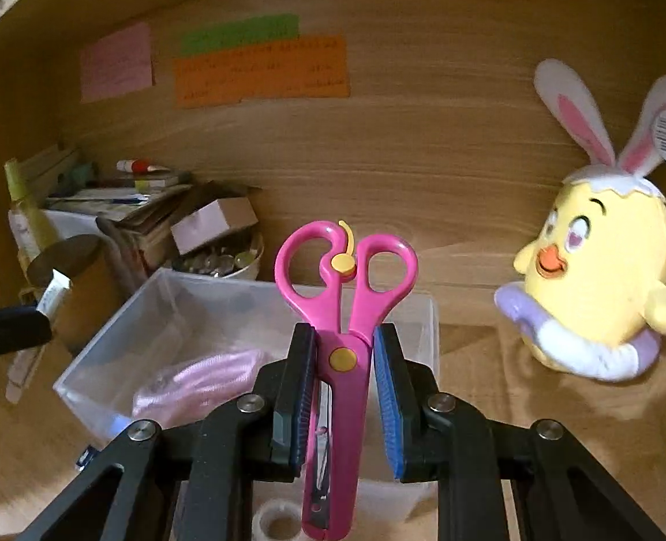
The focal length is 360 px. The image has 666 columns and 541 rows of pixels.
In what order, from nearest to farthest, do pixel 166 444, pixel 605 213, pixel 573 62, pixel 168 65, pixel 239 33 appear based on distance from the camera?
pixel 166 444 < pixel 605 213 < pixel 573 62 < pixel 239 33 < pixel 168 65

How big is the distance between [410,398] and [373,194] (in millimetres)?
308

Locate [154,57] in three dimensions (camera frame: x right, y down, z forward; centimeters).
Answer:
(-21.7, -25.0, 33.2)

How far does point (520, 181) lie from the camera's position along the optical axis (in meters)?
0.32

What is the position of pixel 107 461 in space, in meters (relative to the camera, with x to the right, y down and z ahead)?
(-0.047, 0.041, 0.056)

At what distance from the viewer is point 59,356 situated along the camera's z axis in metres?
0.32

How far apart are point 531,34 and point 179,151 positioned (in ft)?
1.34

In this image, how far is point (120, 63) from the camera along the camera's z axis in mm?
341

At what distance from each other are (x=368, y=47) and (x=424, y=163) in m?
0.13

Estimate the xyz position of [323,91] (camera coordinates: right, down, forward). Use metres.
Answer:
(-0.010, -0.176, 0.322)

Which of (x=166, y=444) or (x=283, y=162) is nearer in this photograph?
(x=166, y=444)

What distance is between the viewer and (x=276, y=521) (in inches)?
7.34

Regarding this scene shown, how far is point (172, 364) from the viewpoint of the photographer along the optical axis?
0.32 meters

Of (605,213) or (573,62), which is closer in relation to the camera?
(605,213)

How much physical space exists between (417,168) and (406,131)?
4.0cm

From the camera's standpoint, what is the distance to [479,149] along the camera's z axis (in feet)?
1.03

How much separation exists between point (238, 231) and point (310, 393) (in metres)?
0.32

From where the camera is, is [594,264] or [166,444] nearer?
[166,444]

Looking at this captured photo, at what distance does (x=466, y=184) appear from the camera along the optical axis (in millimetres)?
337

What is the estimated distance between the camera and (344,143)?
0.35 metres

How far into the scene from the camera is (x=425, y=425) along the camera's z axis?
7.7 centimetres

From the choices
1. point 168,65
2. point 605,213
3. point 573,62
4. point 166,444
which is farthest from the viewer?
point 168,65

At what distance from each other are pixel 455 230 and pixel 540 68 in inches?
7.61
